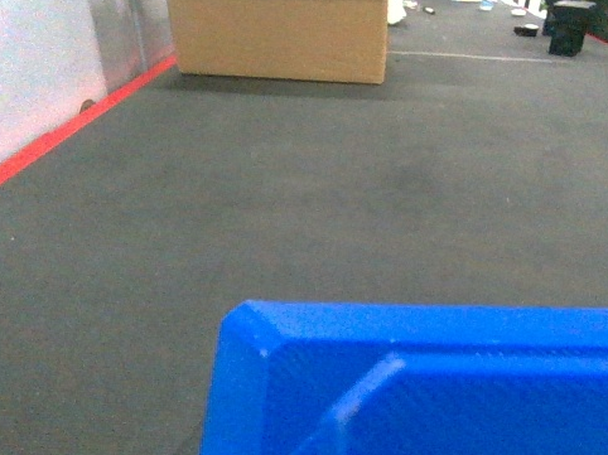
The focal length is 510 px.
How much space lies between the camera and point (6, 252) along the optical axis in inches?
21.77

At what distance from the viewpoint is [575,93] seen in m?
1.092

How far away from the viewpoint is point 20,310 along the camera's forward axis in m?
0.468

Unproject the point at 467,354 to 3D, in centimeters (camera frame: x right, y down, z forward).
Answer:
(2.2, 1.7, 6.5)

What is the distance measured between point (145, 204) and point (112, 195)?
0.053m

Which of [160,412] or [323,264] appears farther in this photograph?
[323,264]

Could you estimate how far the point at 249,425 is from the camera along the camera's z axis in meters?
0.076

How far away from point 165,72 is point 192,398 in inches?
39.17

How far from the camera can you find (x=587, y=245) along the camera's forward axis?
53.9 cm

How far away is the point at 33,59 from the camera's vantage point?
0.842 m

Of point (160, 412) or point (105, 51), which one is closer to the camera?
point (160, 412)

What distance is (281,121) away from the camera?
910 mm

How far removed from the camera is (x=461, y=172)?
2.350 feet

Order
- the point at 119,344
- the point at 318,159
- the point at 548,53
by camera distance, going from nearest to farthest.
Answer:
the point at 119,344 < the point at 318,159 < the point at 548,53

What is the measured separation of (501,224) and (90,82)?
0.799 meters

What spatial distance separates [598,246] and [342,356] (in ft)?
1.839

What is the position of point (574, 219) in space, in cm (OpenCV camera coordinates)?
(32.8, -0.9, 59.1)

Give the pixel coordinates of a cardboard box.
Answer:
(280,11)
